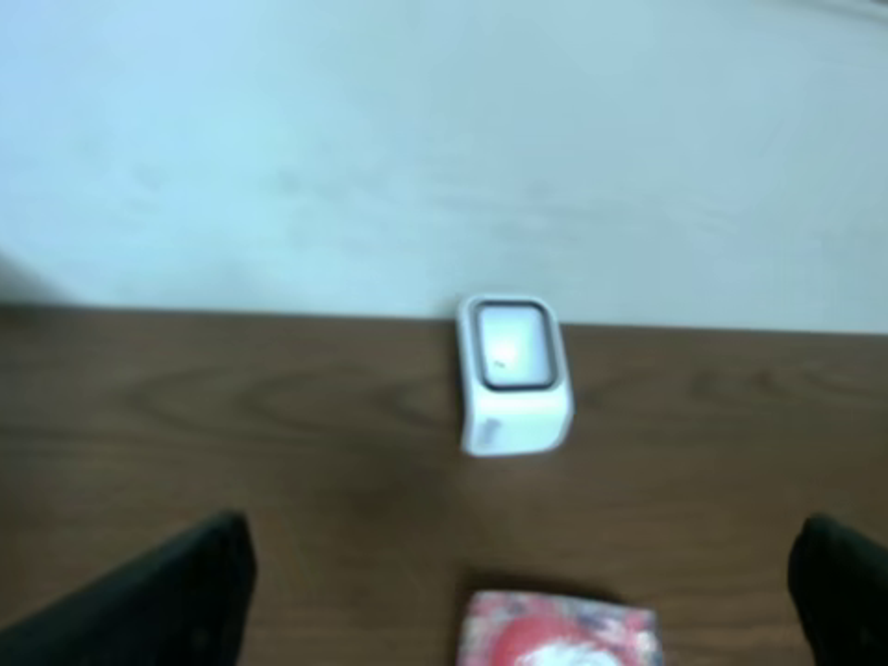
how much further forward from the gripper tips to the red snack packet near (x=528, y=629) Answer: 7.2 inches
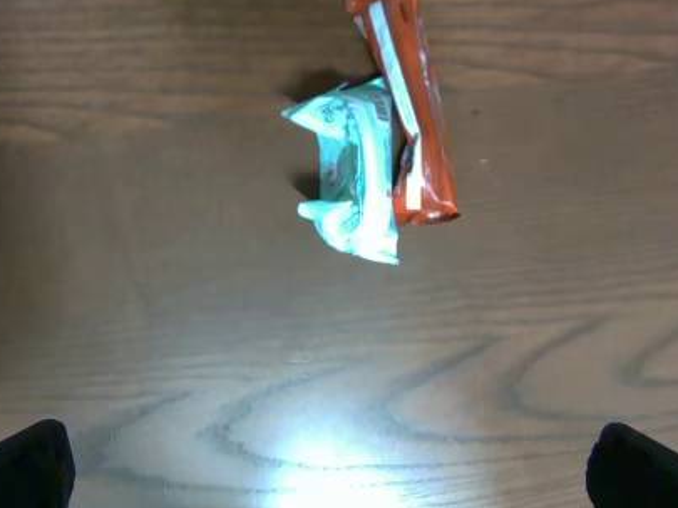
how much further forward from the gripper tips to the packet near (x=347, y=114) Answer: 10.7 inches
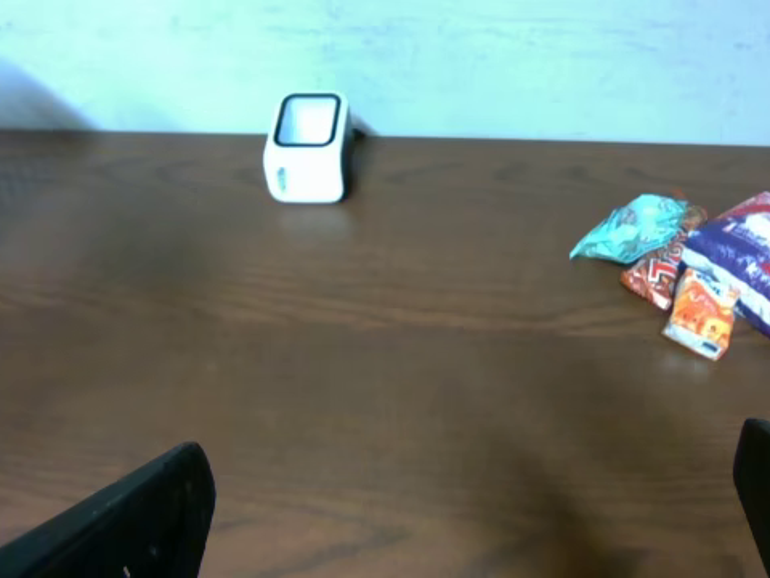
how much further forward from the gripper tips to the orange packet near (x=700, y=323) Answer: 12.4 inches
